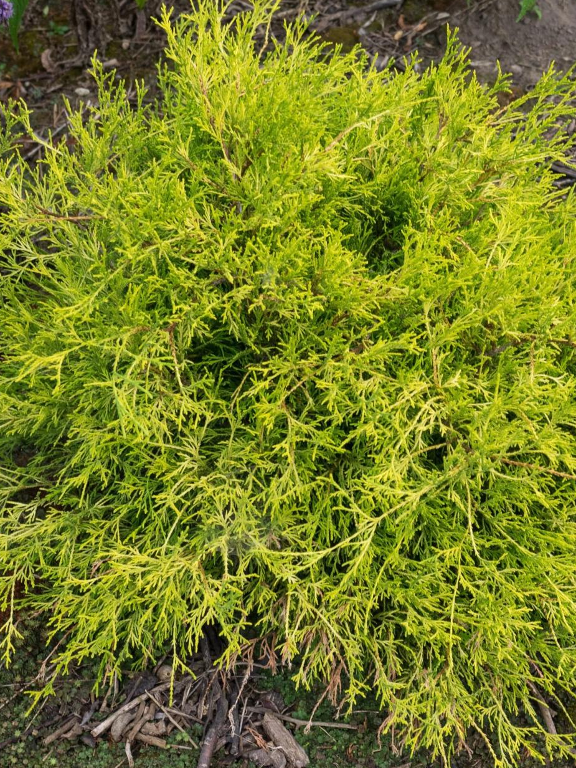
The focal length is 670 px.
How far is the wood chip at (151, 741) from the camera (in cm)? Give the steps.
Opposite edges: (136, 735), (167, 746)
True span ≈ 12.3 cm
Span in the image = √((167 − 136)² + (746 − 735)²) = 33 px
Depth = focal length × true span ÷ span in the image = 670 × 12.3 ÷ 33 = 249.7 cm
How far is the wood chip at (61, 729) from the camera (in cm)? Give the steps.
Opposite edges: (43, 744), (79, 716)
True span ≈ 16.8 cm
Span in the image = √((79 − 43)² + (744 − 716)²) = 46 px
Depth = focal length × true span ÷ span in the image = 670 × 16.8 ÷ 46 = 244.7 cm
